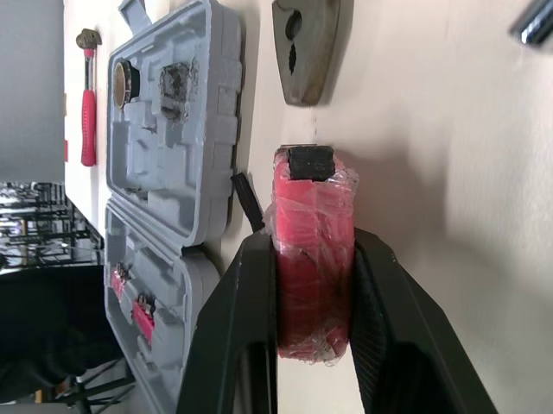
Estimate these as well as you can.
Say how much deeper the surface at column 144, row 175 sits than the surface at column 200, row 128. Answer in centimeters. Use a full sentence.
The range offset of the surface at column 144, row 175 beyond the surface at column 200, row 128 is 11.3 cm.

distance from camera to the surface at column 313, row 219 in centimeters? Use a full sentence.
The surface at column 313, row 219 has a depth from the camera of 7.5 cm.

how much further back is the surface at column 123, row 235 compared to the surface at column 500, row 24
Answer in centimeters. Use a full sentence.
Relative to the camera, the surface at column 123, row 235 is deeper than the surface at column 500, row 24 by 24.7 cm.

